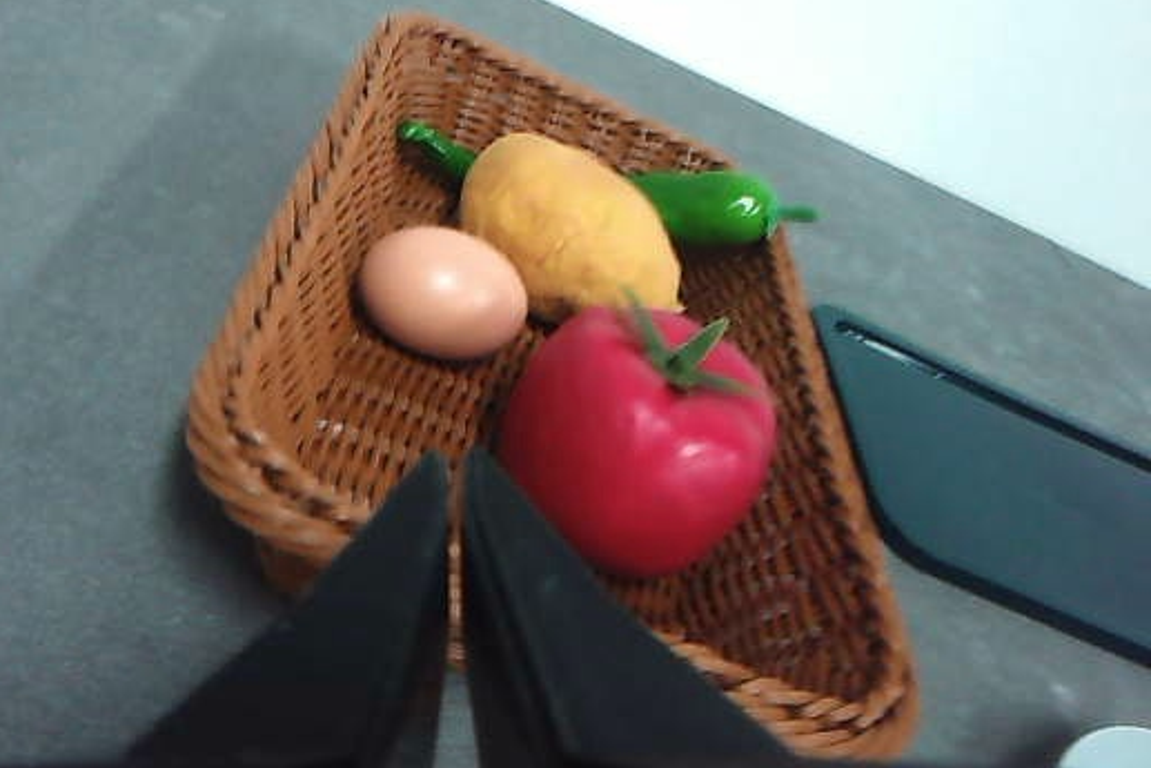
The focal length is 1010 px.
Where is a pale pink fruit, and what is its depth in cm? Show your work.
Location: (439, 290)
Edges: (362, 268), (525, 322)
Size in the image = sqrt((525 - 362)**2 + (322 - 268)**2) = 172 px
Actual size ~ 5.9 cm
Distance from the camera = focal length * actual size / size in the image = 1010 * 5.9 / 172 = 34.6 cm
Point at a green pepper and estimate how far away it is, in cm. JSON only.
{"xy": [706, 205], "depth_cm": 42.1}
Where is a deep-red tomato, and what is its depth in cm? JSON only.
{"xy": [640, 444], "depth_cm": 27.0}
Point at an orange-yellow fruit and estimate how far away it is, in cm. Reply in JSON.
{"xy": [571, 230], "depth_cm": 36.4}
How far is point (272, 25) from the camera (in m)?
0.520
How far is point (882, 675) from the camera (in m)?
0.253
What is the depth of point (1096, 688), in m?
0.398
